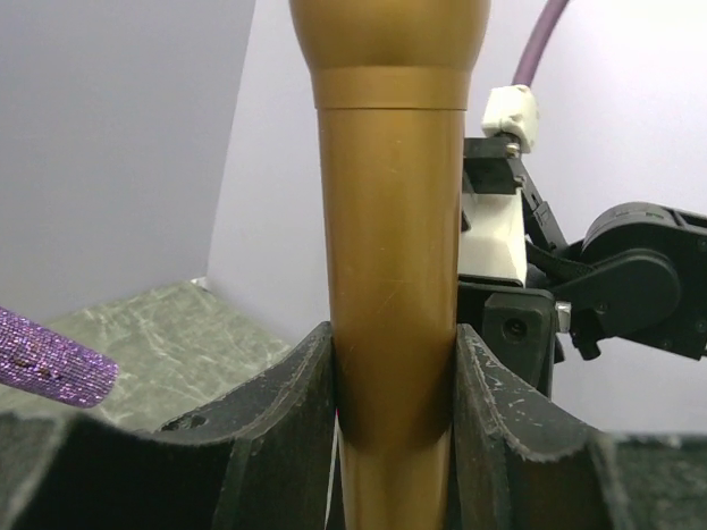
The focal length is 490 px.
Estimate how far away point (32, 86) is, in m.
0.491
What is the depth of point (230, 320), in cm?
73.7
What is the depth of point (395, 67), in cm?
9.7
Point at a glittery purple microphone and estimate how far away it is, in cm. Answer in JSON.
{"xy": [15, 352], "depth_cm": 27.6}
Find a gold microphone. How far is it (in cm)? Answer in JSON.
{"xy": [389, 50], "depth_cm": 9.5}
